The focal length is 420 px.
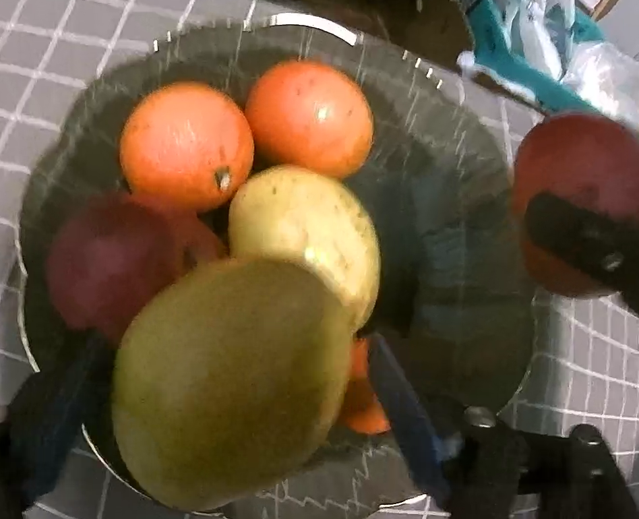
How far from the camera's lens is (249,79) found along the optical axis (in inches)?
8.98

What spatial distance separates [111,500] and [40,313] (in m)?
0.09

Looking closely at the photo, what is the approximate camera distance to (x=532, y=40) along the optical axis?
45.0cm

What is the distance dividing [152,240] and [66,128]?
78mm

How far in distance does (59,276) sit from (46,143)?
0.11m

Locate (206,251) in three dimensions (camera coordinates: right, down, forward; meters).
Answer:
(-0.042, -0.003, 0.150)

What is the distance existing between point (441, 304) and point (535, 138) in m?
0.11

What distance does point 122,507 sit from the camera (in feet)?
0.48

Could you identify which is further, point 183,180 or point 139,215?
point 183,180

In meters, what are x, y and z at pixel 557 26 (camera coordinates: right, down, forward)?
(0.350, -0.300, 0.438)

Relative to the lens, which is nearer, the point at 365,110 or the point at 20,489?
the point at 20,489

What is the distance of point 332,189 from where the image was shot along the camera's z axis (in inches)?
6.63

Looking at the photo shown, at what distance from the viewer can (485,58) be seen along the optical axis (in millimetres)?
424

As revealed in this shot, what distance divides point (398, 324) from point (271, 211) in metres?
0.10

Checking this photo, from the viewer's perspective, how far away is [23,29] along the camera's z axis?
188 mm

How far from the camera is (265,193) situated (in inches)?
6.39

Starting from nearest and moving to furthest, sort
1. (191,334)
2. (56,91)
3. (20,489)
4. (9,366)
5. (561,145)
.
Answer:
(20,489), (191,334), (561,145), (9,366), (56,91)

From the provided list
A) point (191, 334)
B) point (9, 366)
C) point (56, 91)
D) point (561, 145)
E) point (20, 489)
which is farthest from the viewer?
point (56, 91)

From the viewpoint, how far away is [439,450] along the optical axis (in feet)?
0.24

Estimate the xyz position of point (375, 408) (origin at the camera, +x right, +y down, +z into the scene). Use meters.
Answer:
(0.025, 0.061, 0.161)

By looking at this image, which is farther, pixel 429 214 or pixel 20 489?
pixel 429 214

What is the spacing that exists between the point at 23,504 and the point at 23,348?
13.7cm

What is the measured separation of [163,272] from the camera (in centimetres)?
12.9
